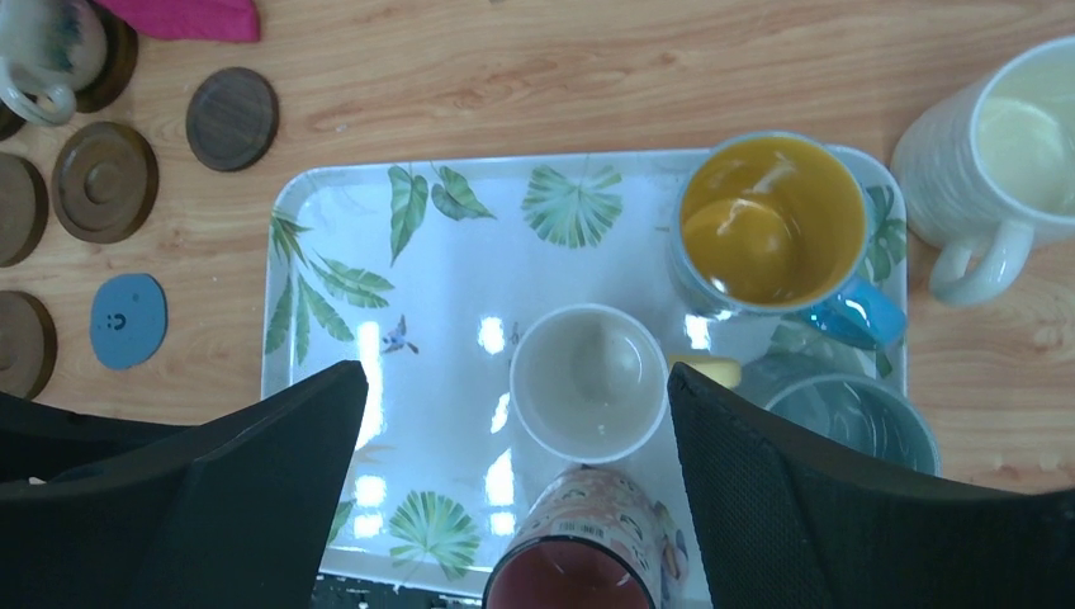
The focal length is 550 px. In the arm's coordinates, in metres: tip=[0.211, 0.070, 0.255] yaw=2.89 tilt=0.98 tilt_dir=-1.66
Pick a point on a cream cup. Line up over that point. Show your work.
Cream cup: at (591, 381)
Where the gripper would land: (591, 362)
Offset right in the image ≈ 0.000 m
Offset up in the image ≈ -0.010 m
Image right, in the arm's axes = (cos(yaw), sin(yaw)) = (cos(2.89), sin(2.89)) = (-0.969, 0.249)
Image up, in the arm's axes = (-sin(yaw), cos(yaw)) = (-0.249, -0.969)
Move = offset right * image right + offset up * image up = 0.000 * (-0.969, 0.249) + (-0.010) * (-0.249, -0.969) = (0.002, 0.010) m
Target = tip + move = (0.211, 0.070) + (0.002, 0.010) = (0.213, 0.080) m
Distance to move = sqrt(0.002^2 + 0.010^2) = 0.010 m
Lined up before moving (within 0.02 m)? 0.010 < 0.02, so yes
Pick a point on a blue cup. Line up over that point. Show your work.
Blue cup: at (773, 229)
Where the gripper would land: (591, 362)
Offset right in the image ≈ 0.110 m
Offset up in the image ≈ 0.084 m
Image right, in the arm's axes = (cos(yaw), sin(yaw)) = (cos(2.89), sin(2.89)) = (-0.969, 0.249)
Image up, in the arm's axes = (-sin(yaw), cos(yaw)) = (-0.249, -0.969)
Move = offset right * image right + offset up * image up = 0.110 * (-0.969, 0.249) + 0.084 * (-0.249, -0.969) = (-0.128, -0.054) m
Target = tip + move = (0.211, 0.070) + (-0.128, -0.054) = (0.083, 0.016) m
Distance to move = sqrt((-0.128)^2 + (-0.054)^2) = 0.139 m
Lined up before moving (within 0.02 m)? 0.139 >= 0.02, so no
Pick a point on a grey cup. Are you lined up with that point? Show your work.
Grey cup: at (856, 419)
Where the gripper would land: (591, 362)
Offset right in the image ≈ 0.145 m
Offset up in the image ≈ -0.033 m
Image right, in the arm's axes = (cos(yaw), sin(yaw)) = (cos(2.89), sin(2.89)) = (-0.969, 0.249)
Image up, in the arm's axes = (-sin(yaw), cos(yaw)) = (-0.249, -0.969)
Move = offset right * image right + offset up * image up = 0.145 * (-0.969, 0.249) + (-0.033) * (-0.249, -0.969) = (-0.132, 0.068) m
Target = tip + move = (0.211, 0.070) + (-0.132, 0.068) = (0.079, 0.138) m
Distance to move = sqrt((-0.132)^2 + 0.068^2) = 0.148 m
Lined up (within 0.02 m)? 0.148 >= 0.02, so no
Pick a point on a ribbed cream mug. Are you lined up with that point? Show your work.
Ribbed cream mug: at (1002, 152)
Where the gripper would land: (591, 362)
Offset right in the image ≈ 0.239 m
Offset up in the image ≈ 0.123 m
Image right, in the arm's axes = (cos(yaw), sin(yaw)) = (cos(2.89), sin(2.89)) = (-0.969, 0.249)
Image up, in the arm's axes = (-sin(yaw), cos(yaw)) = (-0.249, -0.969)
Move = offset right * image right + offset up * image up = 0.239 * (-0.969, 0.249) + 0.123 * (-0.249, -0.969) = (-0.262, -0.060) m
Target = tip + move = (0.211, 0.070) + (-0.262, -0.060) = (-0.051, 0.010) m
Distance to move = sqrt((-0.262)^2 + (-0.060)^2) = 0.269 m
Lined up (within 0.02 m)? 0.269 >= 0.02, so no
